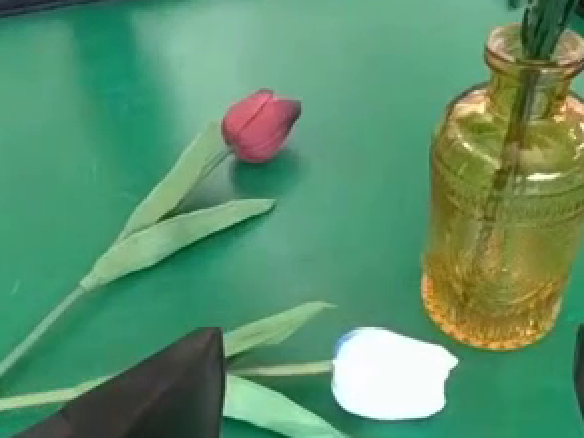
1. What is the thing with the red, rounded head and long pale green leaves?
It looks like a red tulip, possibly an artificial one.
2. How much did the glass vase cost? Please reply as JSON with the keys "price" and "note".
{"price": null, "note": "The photo can't show what the vase cost."}
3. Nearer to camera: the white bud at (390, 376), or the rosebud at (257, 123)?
the white bud
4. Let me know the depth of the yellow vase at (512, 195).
approx. 22 cm
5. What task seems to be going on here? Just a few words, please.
Arranging flowers in a vase
